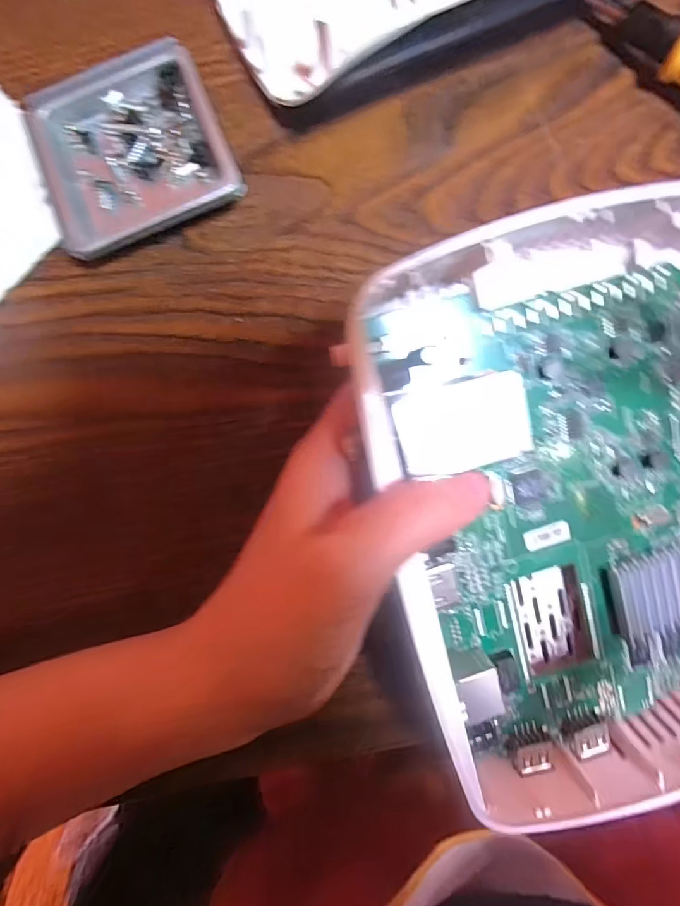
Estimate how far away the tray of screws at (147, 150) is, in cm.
17.9
